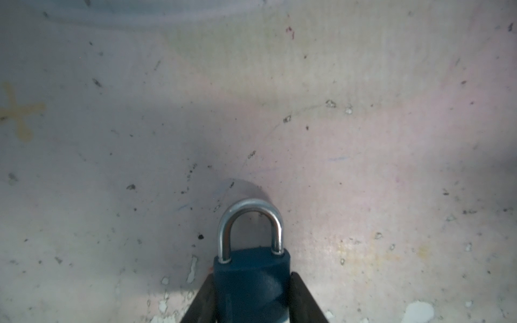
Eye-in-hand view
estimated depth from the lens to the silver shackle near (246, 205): 0.087m
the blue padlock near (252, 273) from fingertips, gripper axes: Right: 0.001m, up: 0.016m, back: 0.008m
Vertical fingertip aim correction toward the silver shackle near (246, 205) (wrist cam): Up
